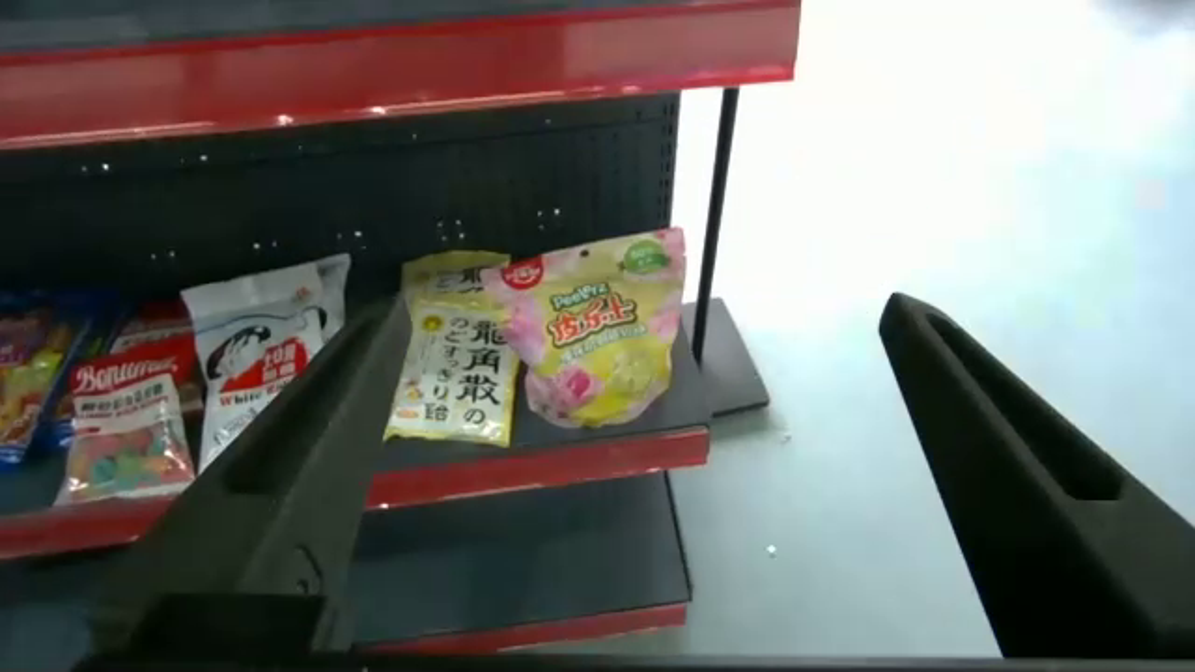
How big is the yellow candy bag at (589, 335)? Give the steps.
True size ≈ 15.0 cm
Edges: (518, 352), (678, 316)
Size in pixels = √((678 − 518)² + (352 − 316)²) = 164 px
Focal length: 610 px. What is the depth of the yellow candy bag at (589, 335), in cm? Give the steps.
Depth = focal length × true size / size in pixels = 610 × 15.0 / 164 = 55.8 cm
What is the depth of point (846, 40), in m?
1.927
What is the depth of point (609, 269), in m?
0.517
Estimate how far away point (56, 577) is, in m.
0.929
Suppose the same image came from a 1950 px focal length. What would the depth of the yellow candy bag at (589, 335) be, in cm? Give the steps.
Depth = focal length × true size / size in pixels = 1950 × 15.0 / 164 = 178.4 cm
